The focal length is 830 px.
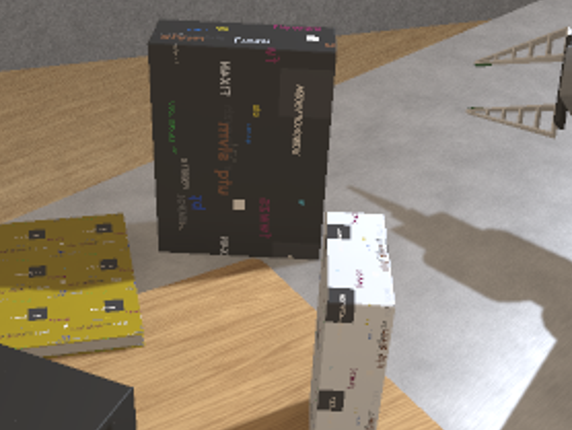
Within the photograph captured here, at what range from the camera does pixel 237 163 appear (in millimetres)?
719

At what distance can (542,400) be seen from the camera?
620mm

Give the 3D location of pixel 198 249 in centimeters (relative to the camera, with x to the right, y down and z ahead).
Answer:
(-8.2, 3.4, 76.6)

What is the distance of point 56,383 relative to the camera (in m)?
0.538

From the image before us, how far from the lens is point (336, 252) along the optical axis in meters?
0.485

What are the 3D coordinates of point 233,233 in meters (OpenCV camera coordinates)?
(-0.049, 0.018, 0.756)

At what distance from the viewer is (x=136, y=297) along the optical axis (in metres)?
0.684

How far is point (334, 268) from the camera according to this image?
47.0 cm

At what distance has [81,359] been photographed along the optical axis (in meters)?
0.634

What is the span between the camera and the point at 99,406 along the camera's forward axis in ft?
1.711

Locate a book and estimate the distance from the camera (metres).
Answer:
(58, 287), 0.691 metres
